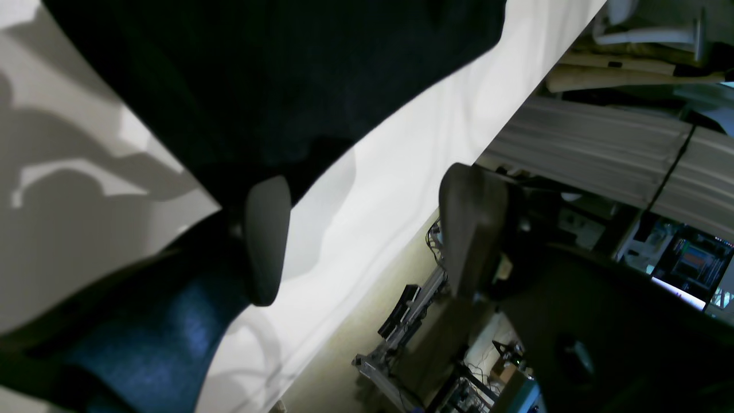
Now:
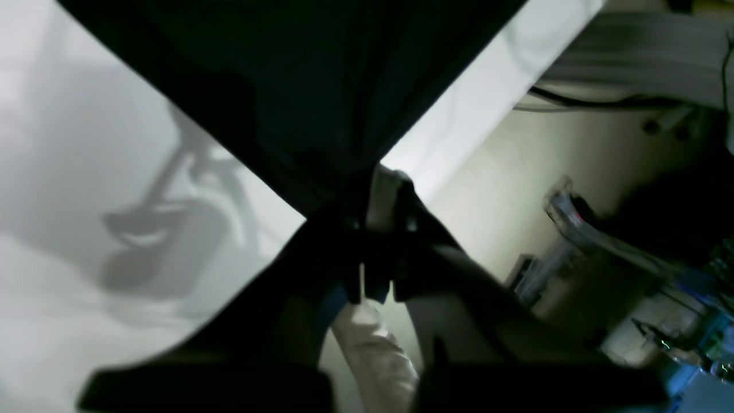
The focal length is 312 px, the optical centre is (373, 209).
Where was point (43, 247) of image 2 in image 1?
out of view
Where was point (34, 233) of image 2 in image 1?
out of view
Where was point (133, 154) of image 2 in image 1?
out of view
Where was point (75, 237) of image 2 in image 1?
out of view
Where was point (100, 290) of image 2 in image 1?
out of view
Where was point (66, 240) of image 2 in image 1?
out of view
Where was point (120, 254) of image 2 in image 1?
out of view
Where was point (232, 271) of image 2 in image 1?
out of view
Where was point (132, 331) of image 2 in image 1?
out of view
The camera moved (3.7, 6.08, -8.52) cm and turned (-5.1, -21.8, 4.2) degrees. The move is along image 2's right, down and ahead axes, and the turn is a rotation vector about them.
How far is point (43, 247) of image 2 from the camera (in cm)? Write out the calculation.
Match in image 1: out of view, so can't triangulate
Depth by eye ≈ 19.4 cm
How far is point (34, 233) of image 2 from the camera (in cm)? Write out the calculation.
Match in image 1: out of view, so can't triangulate
Depth by eye ≈ 18.9 cm
